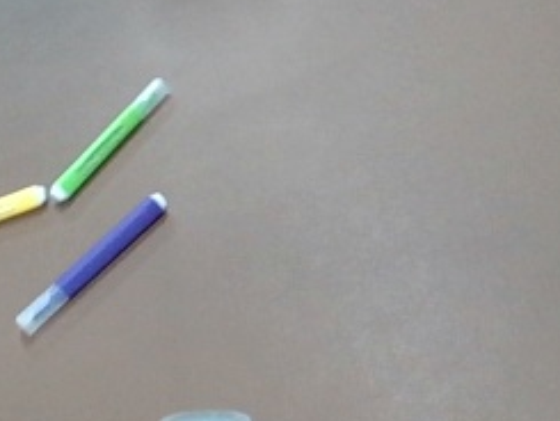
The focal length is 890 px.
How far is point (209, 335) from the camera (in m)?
0.549
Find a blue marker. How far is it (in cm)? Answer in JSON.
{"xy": [152, 211], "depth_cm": 62.1}
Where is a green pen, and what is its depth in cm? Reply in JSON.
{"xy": [156, 92], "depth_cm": 71.2}
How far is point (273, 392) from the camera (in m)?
0.509
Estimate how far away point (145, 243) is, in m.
0.617
